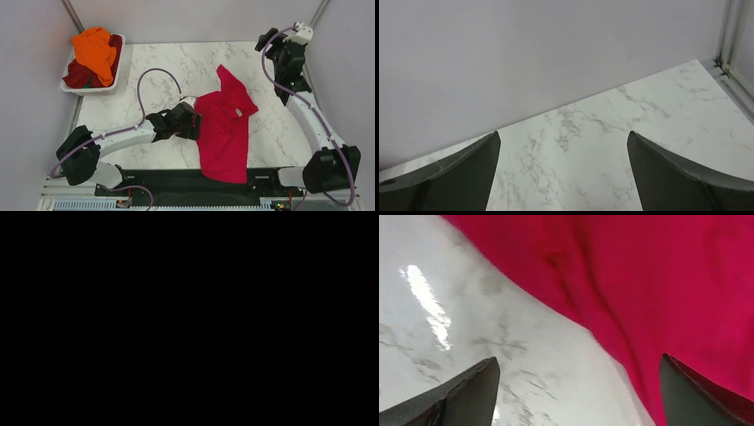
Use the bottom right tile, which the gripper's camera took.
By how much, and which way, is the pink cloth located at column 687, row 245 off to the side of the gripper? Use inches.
2.7 in to the right
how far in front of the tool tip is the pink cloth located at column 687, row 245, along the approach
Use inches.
3.7 in
